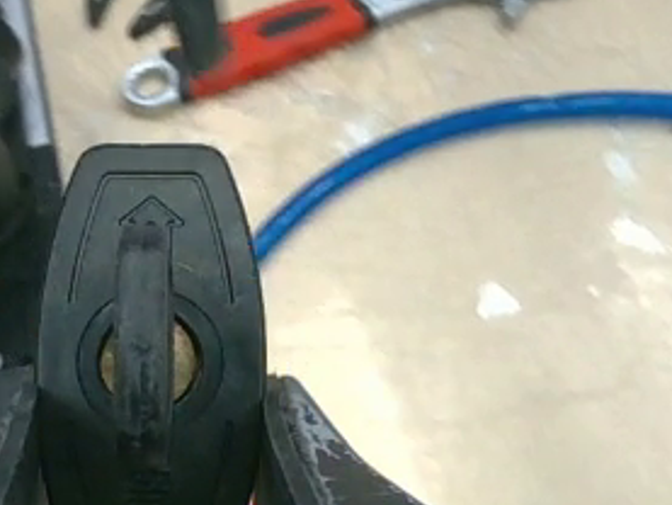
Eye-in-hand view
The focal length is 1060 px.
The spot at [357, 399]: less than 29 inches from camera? yes
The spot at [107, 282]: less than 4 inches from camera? no
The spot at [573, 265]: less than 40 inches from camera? yes
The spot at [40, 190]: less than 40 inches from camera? yes
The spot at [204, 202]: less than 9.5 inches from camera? yes
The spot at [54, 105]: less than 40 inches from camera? yes
